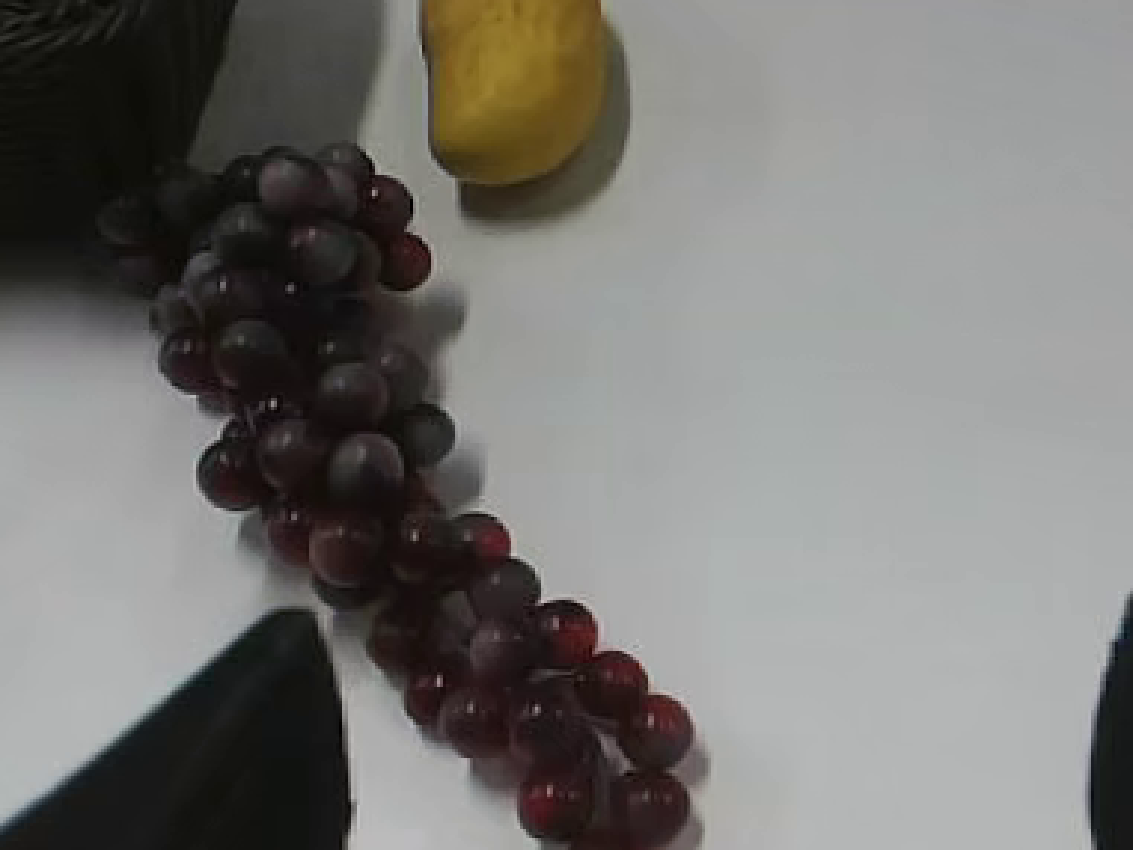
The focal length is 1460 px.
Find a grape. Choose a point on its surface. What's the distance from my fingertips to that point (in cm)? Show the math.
Where the fingertips would meet: pixel (730, 724), depth: about 12.1 cm
Grape: pixel (352, 396), depth: about 36.2 cm
Ahead = object depth - fingertip depth = 36.2 - 12.1 = 24.1 cm
Right of the fingertips: about -9.6 cm
Down from the fingertips: about -3.1 cm
Straight-line distance = sqrt(ahead^2 + right^2 + down^2) = sqrt(24.1^2 + (-9.6)^2 + (-3.1)^2) = 26.1 cm
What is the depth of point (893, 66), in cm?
53.1
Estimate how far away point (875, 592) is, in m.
0.39
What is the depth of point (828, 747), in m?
0.35
